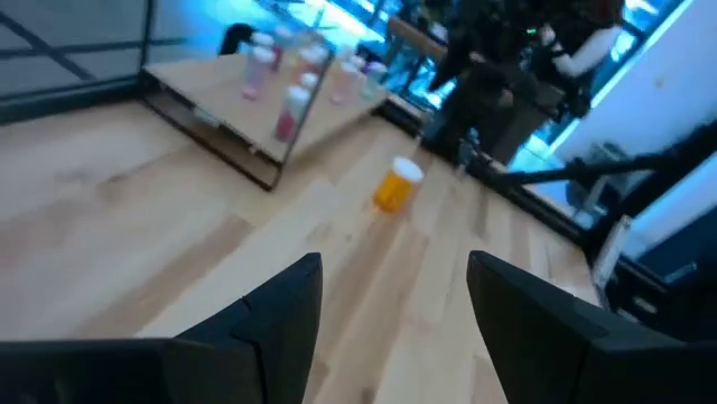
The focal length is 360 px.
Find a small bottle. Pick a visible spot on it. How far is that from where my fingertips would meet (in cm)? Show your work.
Where the fingertips would meet: at (395, 269), depth ≈ 11.0 cm
Small bottle: at (297, 94), depth ≈ 39.9 cm
Forward = object depth - fingertip depth = 39.9 - 11.0 = 28.9 cm
Right of the fingertips ≈ -8.1 cm
Down from the fingertips ≈ -14.1 cm
Total distance = sqrt(forward^2 + right^2 + down^2) = sqrt(28.9^2 + (-8.1)^2 + (-14.1)^2) = 33.2 cm
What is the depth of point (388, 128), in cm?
74.5
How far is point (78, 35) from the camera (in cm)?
190.3
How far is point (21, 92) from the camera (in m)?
0.34
